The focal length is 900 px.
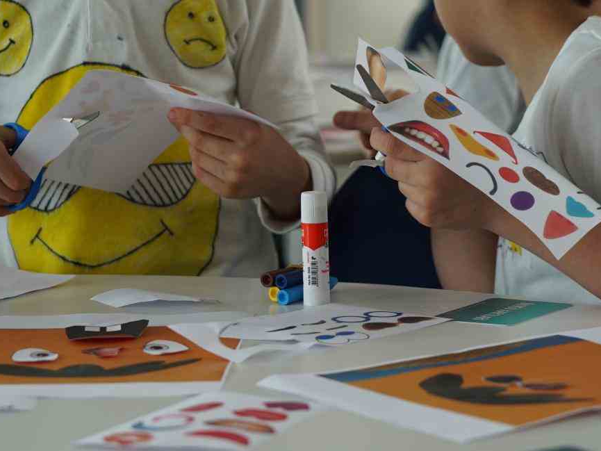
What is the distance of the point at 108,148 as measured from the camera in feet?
3.78

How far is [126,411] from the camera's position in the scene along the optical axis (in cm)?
63

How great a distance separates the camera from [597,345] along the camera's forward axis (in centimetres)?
74

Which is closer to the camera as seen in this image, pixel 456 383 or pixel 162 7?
pixel 456 383

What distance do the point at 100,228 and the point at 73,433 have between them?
72 cm

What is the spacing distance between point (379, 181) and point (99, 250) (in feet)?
1.44

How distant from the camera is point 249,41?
1364 millimetres

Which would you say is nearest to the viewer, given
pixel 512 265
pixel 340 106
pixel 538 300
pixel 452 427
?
pixel 452 427

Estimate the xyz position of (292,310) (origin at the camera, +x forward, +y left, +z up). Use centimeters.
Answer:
(93, 1, -9)

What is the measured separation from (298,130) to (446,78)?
2.25 ft

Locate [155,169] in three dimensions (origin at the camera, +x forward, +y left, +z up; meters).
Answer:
(1.30, 0.21, 0.08)

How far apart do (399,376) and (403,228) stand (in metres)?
0.75

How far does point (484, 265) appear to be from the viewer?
125cm

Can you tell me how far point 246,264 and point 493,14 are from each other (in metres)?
0.52

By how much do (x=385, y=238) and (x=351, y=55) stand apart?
4.38 meters

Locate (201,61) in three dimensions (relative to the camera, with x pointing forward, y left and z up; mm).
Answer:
(1324, 147, 242)

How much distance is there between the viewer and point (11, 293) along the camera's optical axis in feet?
3.38

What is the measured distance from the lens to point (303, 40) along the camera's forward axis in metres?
1.43

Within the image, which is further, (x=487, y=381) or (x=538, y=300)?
(x=538, y=300)

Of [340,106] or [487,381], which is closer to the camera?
[487,381]

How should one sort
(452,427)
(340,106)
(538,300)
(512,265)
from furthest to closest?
(340,106) > (512,265) > (538,300) > (452,427)

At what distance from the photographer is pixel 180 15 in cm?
131

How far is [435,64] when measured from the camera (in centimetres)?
336
